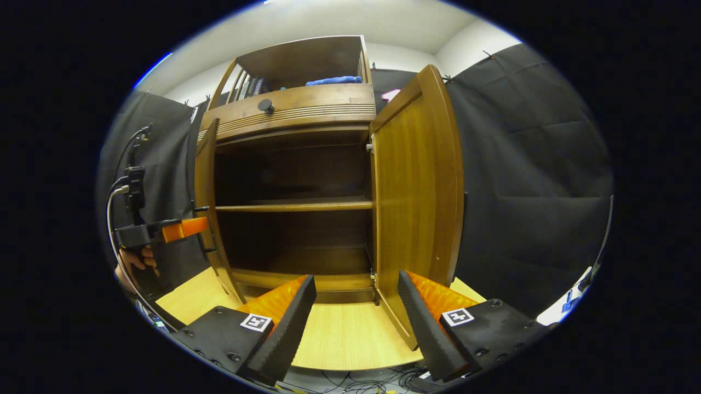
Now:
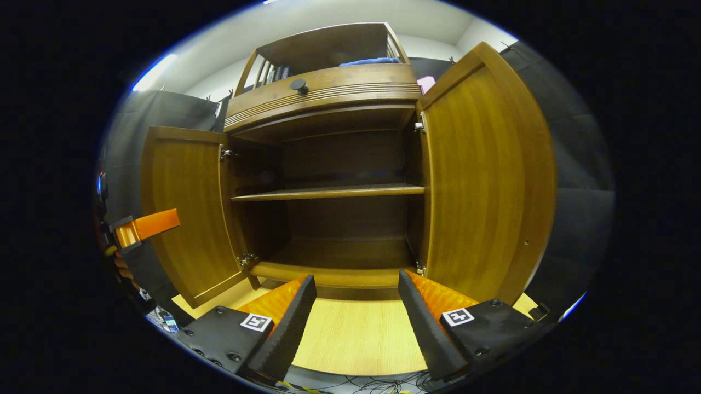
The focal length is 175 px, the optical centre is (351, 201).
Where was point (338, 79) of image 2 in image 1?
[302, 99]
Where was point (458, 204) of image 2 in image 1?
[395, 219]
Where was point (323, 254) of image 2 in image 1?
[289, 261]
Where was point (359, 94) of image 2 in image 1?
[318, 116]
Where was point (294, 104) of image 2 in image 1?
[261, 123]
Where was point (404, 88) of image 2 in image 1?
[360, 110]
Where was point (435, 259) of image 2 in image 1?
[382, 266]
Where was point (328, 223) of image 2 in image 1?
[294, 232]
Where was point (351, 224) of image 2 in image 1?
[315, 233]
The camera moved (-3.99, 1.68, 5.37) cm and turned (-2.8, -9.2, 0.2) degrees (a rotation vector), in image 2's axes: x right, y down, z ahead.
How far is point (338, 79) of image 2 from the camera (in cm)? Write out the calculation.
In image 1: (302, 99)
Lens distortion: too large to triangulate
Depth ~ 34.6 cm
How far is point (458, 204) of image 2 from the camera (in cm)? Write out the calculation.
In image 1: (395, 219)
Lens distortion: too large to triangulate
Depth ~ 23.6 cm
